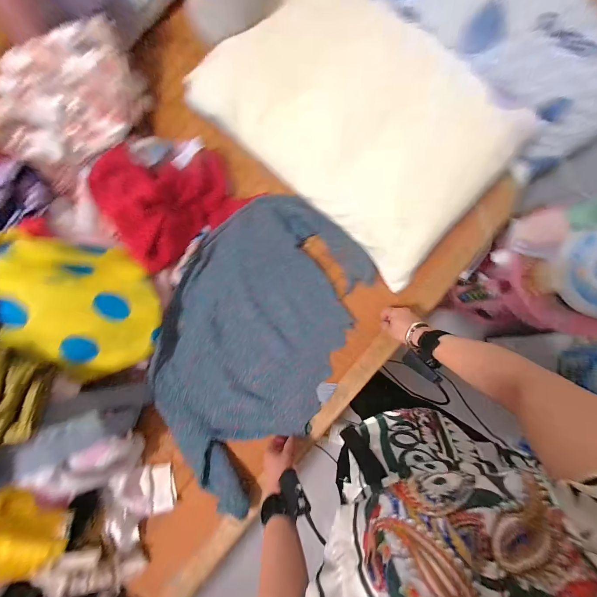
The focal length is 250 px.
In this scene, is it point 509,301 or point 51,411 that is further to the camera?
point 509,301

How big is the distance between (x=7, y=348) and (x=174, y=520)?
1.656ft

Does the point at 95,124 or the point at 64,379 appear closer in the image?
the point at 64,379

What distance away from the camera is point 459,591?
146mm

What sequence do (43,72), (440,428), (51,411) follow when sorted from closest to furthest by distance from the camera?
(440,428) → (51,411) → (43,72)

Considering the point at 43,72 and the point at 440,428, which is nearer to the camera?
the point at 440,428

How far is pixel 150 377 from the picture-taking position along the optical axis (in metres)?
0.595

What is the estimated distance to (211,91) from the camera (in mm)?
566

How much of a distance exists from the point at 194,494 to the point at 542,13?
3.831 ft

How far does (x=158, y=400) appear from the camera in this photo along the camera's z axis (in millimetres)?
594

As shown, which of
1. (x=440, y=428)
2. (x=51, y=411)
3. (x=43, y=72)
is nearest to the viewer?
(x=440, y=428)

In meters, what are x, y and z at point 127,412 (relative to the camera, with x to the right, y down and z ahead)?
(-0.376, 0.249, 0.554)

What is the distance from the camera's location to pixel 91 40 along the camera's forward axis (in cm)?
58.4

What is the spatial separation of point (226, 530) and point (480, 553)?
0.655 meters

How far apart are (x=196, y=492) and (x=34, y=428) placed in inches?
13.70

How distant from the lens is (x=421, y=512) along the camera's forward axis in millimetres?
189

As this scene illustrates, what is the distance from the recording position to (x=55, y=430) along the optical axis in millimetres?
477

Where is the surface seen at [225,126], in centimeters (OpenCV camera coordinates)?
(-17.0, -39.9, 58.7)

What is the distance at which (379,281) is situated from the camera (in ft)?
1.988

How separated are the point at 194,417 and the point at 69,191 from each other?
1.843 feet

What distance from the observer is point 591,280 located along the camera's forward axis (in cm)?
58.1

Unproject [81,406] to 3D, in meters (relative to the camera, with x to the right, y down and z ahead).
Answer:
(-0.437, 0.218, 0.508)

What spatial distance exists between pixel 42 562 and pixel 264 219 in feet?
2.650
